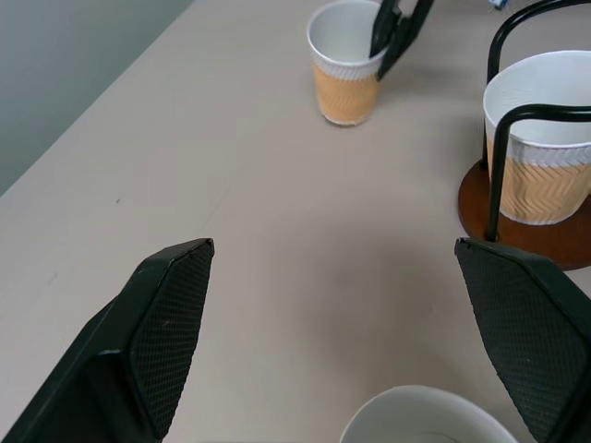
Input: How far apart, point to point, are the surface at (408,173) and the surface at (443,395)? Tell me briefly.
Output: About 20.3 centimeters, straight-line.
Input: Find the distance between the surface at (408,173) and the camera. Tell me briefly.
Output: Maybe 31.6 centimeters.
Input: the surface at (443,395) further than 7 centimeters from cam
Output: Yes.
Input: What's the depth to the surface at (204,183)? Tell me briefly.
Output: It's 39.0 centimeters away.
Input: Say whether the surface at (478,279) is located less than 20 centimeters from the camera that shot this.
Output: Yes.
Input: how much further back is the surface at (462,424) compared to the surface at (478,306)
Tell me briefly.
Output: The gap is 6.3 centimeters.
Input: Measure the surface at (434,196) to the surface at (462,424), straight line. Tell me briefly.
Output: 18.4 centimeters or so.
Input: Measure the surface at (204,183) to the surface at (478,279), straight line. Tell me briefly.
Output: approx 33.6 centimeters
